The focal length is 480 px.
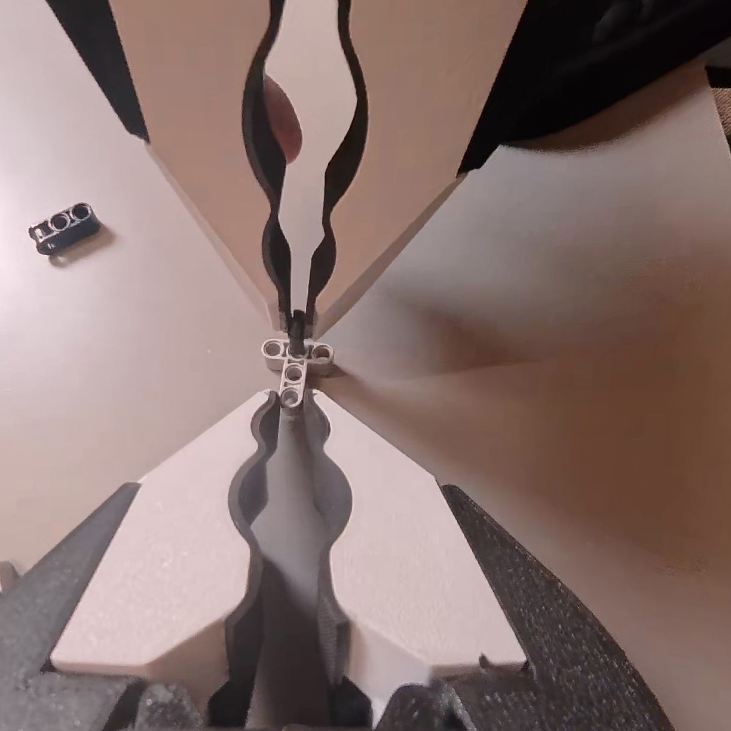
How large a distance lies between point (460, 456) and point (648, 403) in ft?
0.220

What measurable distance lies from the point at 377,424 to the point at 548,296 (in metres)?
0.078

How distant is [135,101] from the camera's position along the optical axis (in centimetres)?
8.7

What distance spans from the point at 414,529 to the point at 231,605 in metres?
0.035

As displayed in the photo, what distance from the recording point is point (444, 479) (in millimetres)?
157

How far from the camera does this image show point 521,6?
81 millimetres

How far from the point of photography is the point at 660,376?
18.3cm

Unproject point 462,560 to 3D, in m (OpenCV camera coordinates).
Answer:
(0.016, 0.033, 0.078)

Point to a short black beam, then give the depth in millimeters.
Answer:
(63, 227), 165 millimeters

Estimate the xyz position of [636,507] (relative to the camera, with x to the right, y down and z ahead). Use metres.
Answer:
(0.085, 0.048, 0.164)

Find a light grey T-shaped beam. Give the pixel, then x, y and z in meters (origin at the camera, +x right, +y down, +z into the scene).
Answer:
(293, 373), at (-0.024, 0.004, 0.156)

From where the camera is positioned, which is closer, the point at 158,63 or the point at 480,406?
the point at 158,63

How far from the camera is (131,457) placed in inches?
5.63

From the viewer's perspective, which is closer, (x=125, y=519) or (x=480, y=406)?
(x=125, y=519)

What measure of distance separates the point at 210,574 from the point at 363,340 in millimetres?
112

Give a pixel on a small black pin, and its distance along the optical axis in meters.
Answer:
[297, 325], 0.141 meters

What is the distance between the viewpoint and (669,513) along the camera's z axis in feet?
0.541

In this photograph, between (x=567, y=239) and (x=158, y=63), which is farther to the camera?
(x=567, y=239)

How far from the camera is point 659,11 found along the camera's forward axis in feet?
0.704

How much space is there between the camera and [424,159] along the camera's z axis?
0.319 ft
